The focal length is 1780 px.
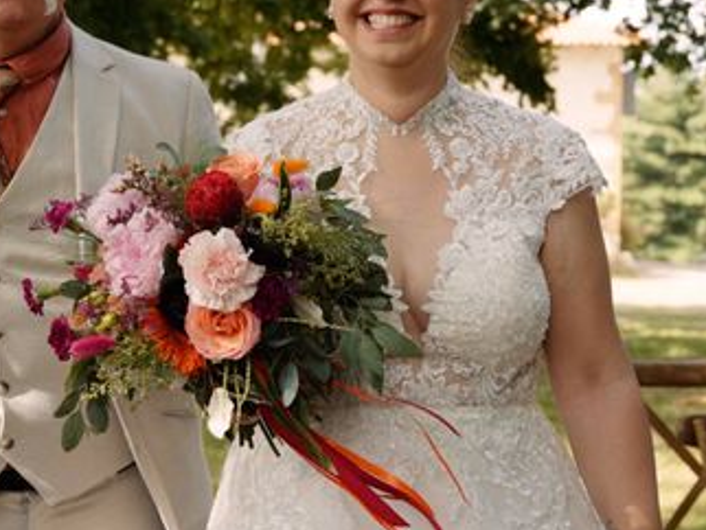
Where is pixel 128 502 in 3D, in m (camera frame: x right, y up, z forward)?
(-0.44, -0.47, 3.50)

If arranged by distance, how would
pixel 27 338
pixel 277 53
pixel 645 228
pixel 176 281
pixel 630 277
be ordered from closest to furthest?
pixel 176 281
pixel 27 338
pixel 277 53
pixel 630 277
pixel 645 228

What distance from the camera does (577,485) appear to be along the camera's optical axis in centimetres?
321

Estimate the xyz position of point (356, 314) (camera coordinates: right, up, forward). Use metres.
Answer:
(0.01, -0.08, 2.90)

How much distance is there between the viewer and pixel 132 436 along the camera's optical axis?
3425mm

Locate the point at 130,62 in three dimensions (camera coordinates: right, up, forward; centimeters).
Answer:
(-46, 42, 364)

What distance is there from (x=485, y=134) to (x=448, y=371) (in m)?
0.45

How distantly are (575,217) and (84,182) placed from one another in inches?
38.1

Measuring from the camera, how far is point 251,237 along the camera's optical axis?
114 inches

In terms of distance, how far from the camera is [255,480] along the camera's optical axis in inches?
126

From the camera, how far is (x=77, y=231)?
3.03m

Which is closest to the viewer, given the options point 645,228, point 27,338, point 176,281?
point 176,281

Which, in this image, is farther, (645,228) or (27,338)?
(645,228)

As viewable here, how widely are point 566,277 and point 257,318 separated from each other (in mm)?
614

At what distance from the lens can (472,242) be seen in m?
3.11

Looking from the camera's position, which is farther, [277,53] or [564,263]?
[277,53]

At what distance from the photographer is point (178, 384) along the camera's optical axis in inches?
120

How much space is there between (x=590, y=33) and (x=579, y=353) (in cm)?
5250

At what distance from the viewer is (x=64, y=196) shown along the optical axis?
348 centimetres

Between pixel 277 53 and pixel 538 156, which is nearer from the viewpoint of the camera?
pixel 538 156

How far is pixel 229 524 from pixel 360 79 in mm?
851

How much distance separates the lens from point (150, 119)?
3581 mm

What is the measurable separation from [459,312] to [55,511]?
0.93 m
